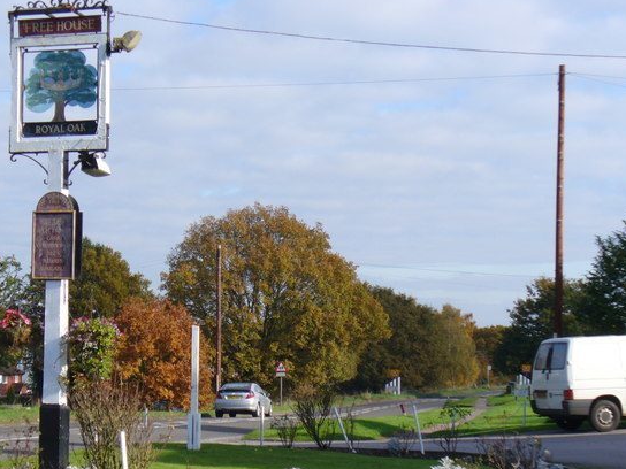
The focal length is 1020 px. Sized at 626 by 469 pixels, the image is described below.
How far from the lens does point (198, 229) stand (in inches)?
2490

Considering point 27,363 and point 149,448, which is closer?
point 149,448

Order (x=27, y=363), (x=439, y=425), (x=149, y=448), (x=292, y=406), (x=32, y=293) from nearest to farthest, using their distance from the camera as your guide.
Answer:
(x=149, y=448) < (x=292, y=406) < (x=439, y=425) < (x=27, y=363) < (x=32, y=293)

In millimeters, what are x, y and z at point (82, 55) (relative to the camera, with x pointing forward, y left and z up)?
(13906, 3141, 2436)

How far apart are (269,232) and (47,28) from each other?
163 feet

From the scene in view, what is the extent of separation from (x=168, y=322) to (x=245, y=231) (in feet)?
63.4

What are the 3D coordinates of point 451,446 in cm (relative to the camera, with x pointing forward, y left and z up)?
(2011, -272, -417)

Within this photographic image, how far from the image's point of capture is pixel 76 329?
13.2 m

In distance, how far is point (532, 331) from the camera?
72.9 meters

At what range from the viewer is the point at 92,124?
45.2ft

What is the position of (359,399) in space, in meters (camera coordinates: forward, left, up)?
(66.79, -3.04, -10.79)

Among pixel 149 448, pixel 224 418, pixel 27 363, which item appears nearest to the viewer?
pixel 149 448

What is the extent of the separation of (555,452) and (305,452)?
16.4ft

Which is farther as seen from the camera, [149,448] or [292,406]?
[292,406]

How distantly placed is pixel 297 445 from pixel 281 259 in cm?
3896

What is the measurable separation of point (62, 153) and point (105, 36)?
5.57ft

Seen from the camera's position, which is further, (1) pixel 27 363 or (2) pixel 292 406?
(1) pixel 27 363

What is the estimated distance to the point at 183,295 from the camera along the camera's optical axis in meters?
61.7

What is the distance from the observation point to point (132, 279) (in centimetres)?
7170

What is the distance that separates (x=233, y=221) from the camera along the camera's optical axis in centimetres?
6280

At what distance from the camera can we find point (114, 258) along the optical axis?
229ft

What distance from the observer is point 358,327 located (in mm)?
65617

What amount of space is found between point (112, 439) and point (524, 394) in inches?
749
